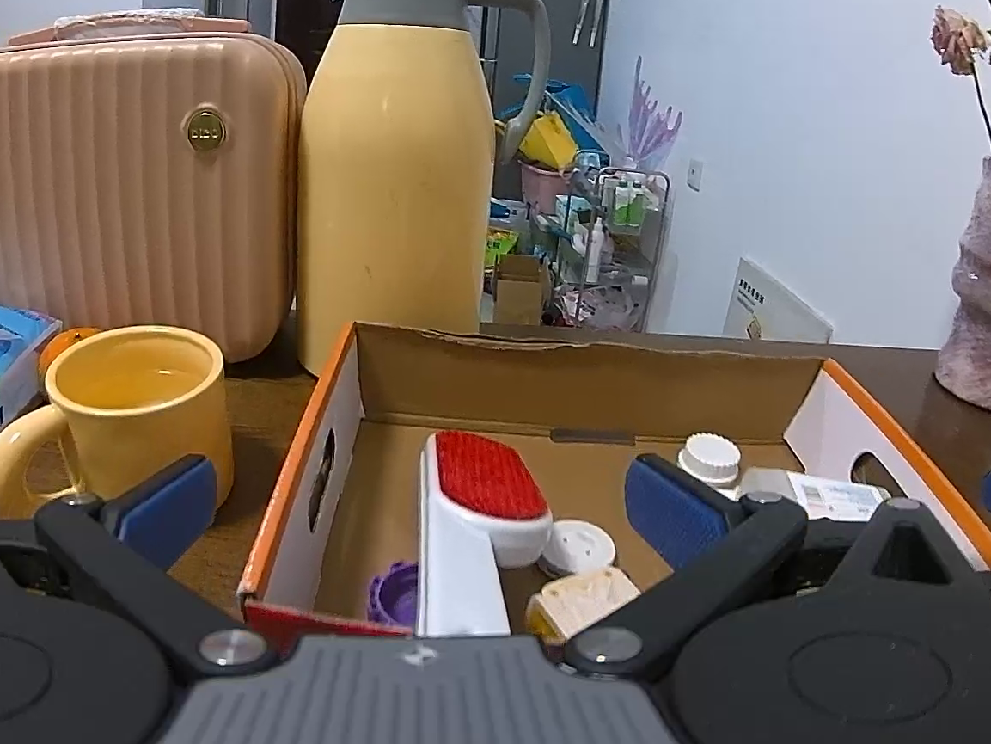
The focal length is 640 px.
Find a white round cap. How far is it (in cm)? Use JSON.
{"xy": [583, 556], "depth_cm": 29.0}
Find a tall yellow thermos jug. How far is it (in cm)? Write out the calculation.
Position in the image: (396, 159)
Endpoints: (300, 140), (496, 166)
Apparent span = sqrt((496 - 300)**2 + (166 - 140)**2) = 198 px
True span ~ 13.5 cm
Depth = focal length * true span / apparent span = 640 * 13.5 / 198 = 43.6 cm
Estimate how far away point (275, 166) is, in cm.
40.1
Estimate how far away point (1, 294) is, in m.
0.41
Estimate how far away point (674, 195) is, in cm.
192.2
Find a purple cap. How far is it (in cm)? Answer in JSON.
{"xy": [392, 591], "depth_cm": 25.9}
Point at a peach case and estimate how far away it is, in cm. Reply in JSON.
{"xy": [108, 185], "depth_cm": 38.9}
